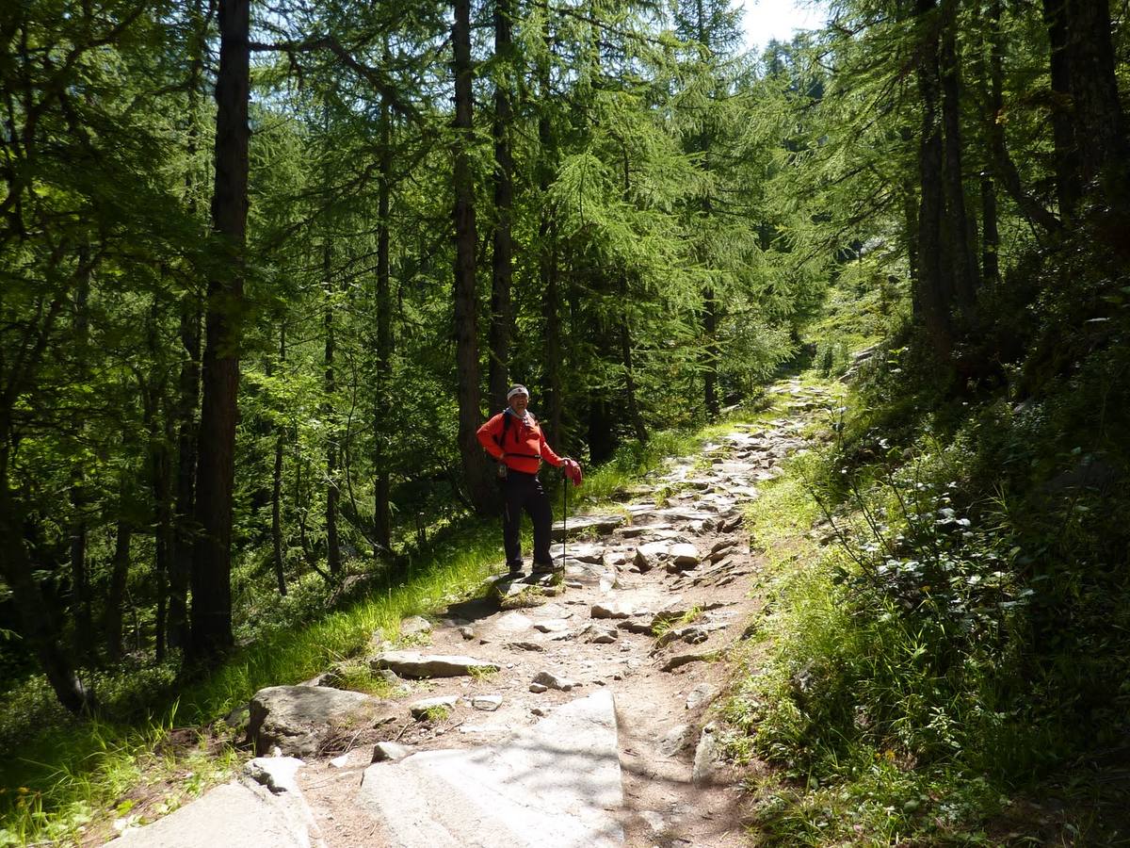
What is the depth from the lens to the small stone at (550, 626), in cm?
669.9
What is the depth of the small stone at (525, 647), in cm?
624.6
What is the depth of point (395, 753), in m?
4.148
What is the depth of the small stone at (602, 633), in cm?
649.2
